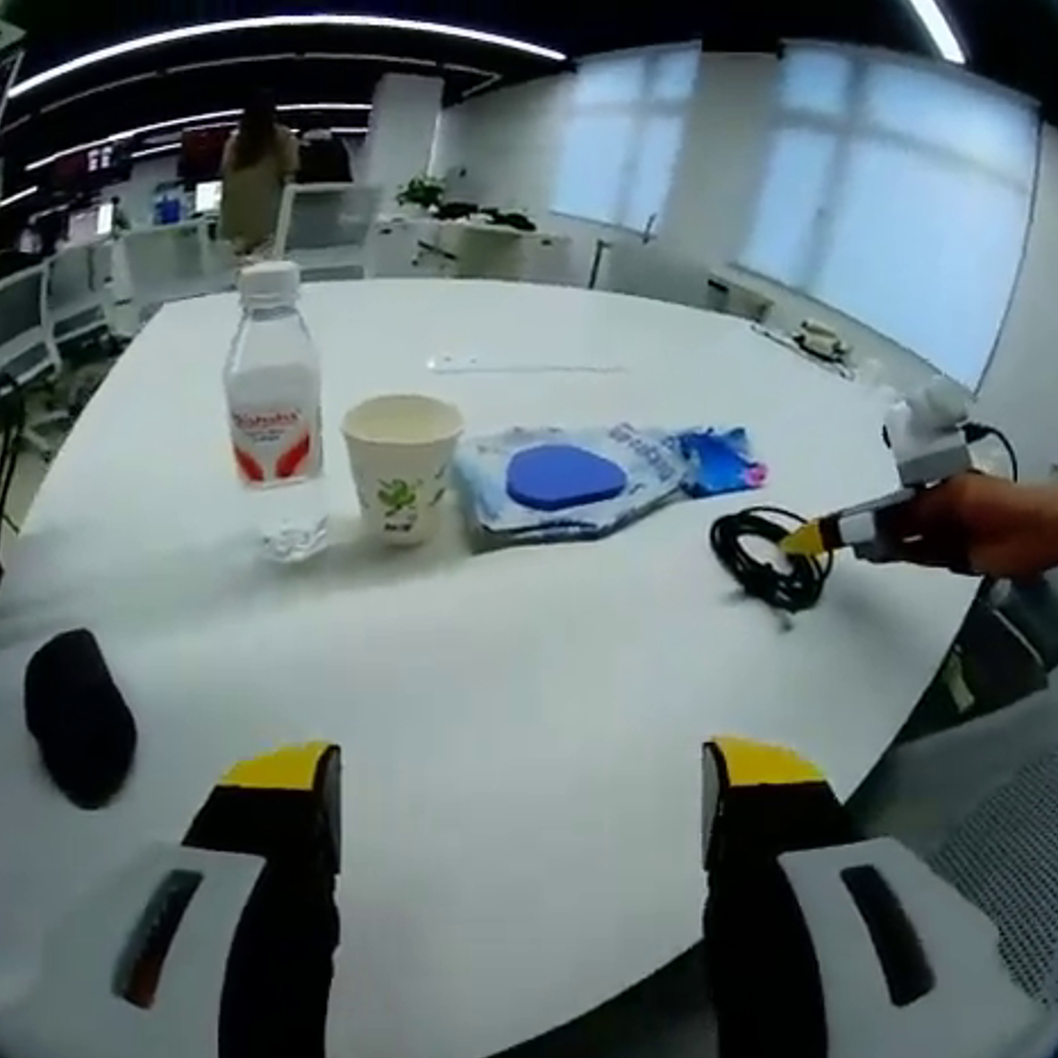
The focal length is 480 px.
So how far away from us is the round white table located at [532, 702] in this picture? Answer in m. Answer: 0.237 m
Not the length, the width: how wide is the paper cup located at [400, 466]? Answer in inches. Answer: 2.3 in
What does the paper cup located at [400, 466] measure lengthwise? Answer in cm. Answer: 9.6 cm
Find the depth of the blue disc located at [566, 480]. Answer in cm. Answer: 38.2 cm
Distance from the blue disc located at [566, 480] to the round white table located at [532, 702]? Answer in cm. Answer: 19.8 cm
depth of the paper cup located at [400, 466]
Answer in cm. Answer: 26.2 cm
